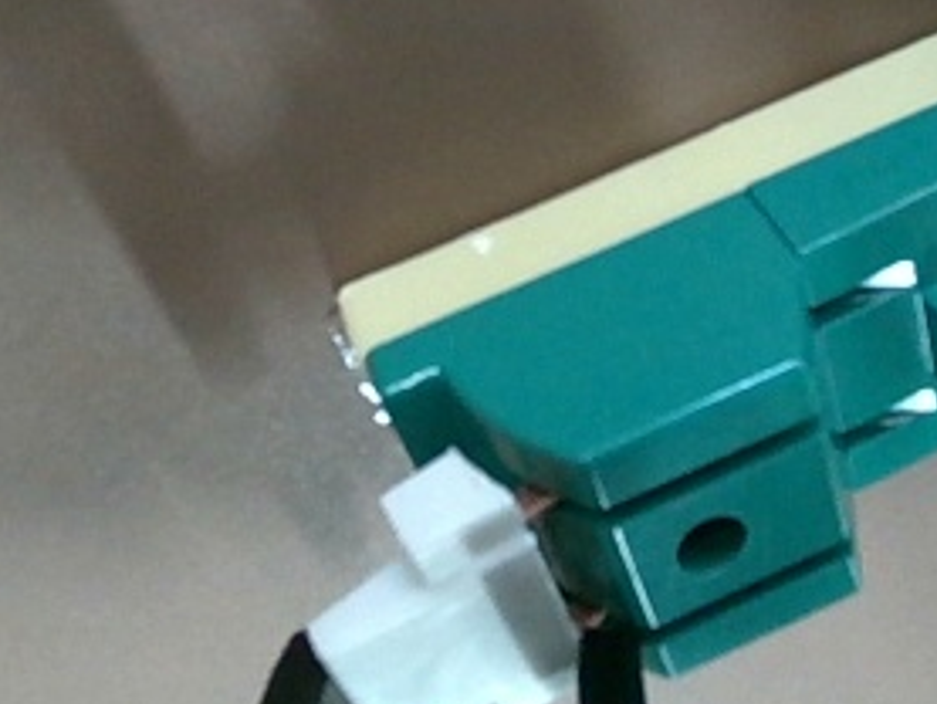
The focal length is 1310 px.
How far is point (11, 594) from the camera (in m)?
0.183
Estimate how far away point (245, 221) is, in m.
0.164
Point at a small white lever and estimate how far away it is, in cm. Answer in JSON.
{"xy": [444, 634], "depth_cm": 14.2}
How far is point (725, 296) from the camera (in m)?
0.151
